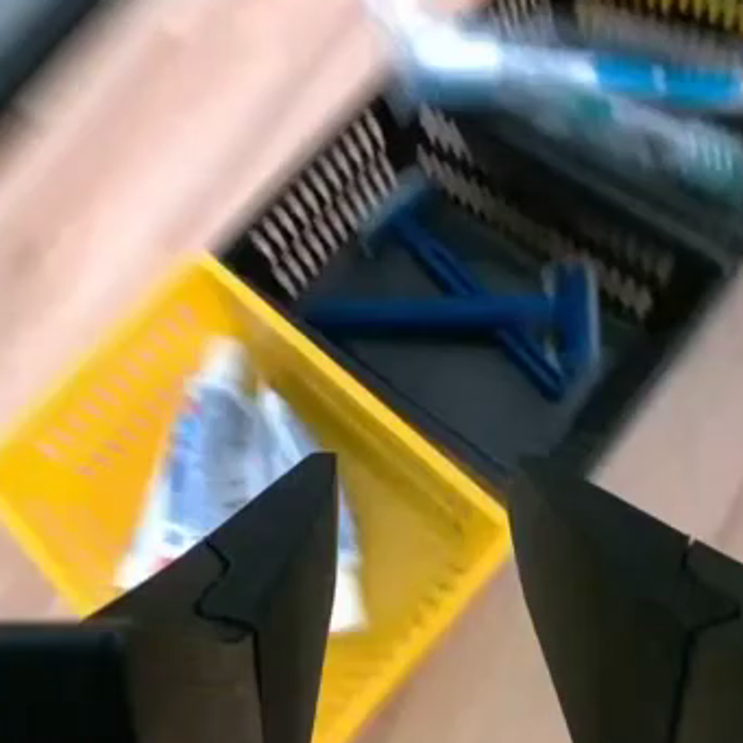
Q1. How far left or right, up or down, and forward or back must the fingertips move to reach the black basket at pixel (519,216)?
[A] left by 5.4 centimetres, up by 1.4 centimetres, forward by 20.0 centimetres
[B] right by 5.4 centimetres, up by 1.4 centimetres, forward by 20.0 centimetres
A1. B

Q2. my fingertips and the toothpaste tube at pixel (293,434), less than 34 centimetres apart?
[A] Yes
[B] No
A2. A

